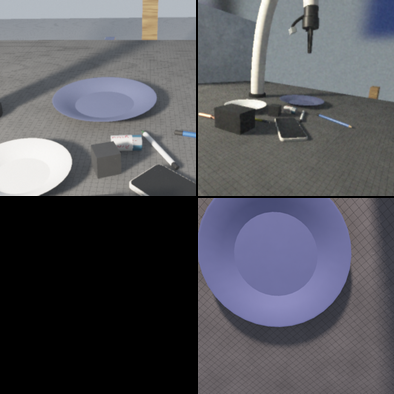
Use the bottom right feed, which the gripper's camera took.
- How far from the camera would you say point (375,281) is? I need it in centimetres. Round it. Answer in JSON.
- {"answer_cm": 33}
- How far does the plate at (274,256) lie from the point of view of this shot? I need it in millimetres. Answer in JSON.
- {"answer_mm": 317}
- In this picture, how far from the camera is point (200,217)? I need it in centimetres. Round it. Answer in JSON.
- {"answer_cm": 31}
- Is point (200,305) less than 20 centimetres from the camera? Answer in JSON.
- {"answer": false}
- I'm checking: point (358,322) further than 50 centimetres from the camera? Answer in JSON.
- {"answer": false}
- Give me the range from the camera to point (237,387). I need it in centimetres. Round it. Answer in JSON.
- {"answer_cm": 41}
